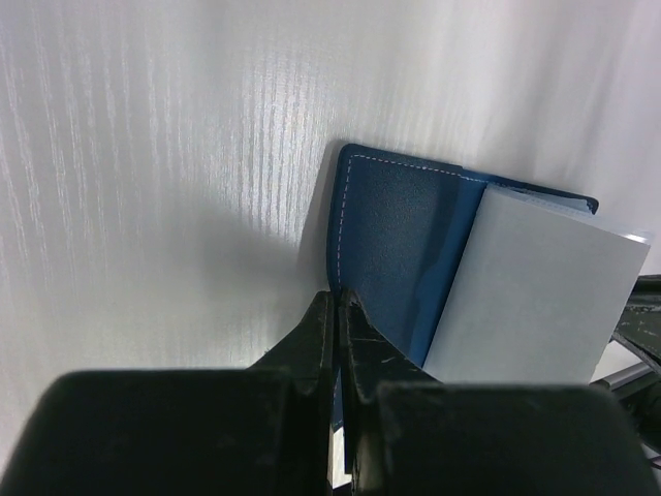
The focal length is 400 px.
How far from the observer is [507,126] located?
17.4 cm

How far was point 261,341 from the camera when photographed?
0.151m

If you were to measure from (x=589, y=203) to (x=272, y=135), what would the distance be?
0.189m

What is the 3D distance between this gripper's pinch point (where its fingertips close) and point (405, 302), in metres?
0.041

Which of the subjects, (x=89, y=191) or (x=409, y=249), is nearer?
(x=89, y=191)

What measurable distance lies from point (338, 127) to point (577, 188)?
0.154 metres

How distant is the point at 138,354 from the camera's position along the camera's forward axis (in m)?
0.129

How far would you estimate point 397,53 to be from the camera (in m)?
0.135

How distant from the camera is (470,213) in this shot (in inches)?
6.90

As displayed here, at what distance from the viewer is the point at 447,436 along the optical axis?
0.030m

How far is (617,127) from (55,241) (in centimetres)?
25.8

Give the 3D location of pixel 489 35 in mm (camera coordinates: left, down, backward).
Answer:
(-58, -81, -151)

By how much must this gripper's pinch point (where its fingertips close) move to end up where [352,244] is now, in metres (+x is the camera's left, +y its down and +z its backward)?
(-0.005, -0.021, -0.002)

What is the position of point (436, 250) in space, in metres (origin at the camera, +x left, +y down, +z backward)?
(-0.043, 0.001, -0.174)

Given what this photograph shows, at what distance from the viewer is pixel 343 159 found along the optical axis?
13.7 cm

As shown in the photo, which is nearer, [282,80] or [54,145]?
[54,145]

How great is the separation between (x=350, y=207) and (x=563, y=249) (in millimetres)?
81

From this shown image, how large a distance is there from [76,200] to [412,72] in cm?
11.3

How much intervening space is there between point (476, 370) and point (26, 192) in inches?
6.87

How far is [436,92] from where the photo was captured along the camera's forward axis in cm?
14.9

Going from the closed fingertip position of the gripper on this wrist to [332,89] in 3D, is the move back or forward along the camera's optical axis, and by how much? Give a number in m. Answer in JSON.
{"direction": "back", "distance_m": 0.020}

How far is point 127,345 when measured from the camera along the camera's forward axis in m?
0.126

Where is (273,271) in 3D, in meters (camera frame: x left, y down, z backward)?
(0.022, 0.008, -0.143)

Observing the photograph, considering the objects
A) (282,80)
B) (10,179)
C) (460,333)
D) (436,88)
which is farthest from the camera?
(460,333)

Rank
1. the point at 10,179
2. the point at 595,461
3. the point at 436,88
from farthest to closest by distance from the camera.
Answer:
the point at 436,88, the point at 10,179, the point at 595,461

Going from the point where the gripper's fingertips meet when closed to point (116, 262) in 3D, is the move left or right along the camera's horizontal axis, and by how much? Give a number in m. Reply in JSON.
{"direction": "left", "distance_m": 0.064}
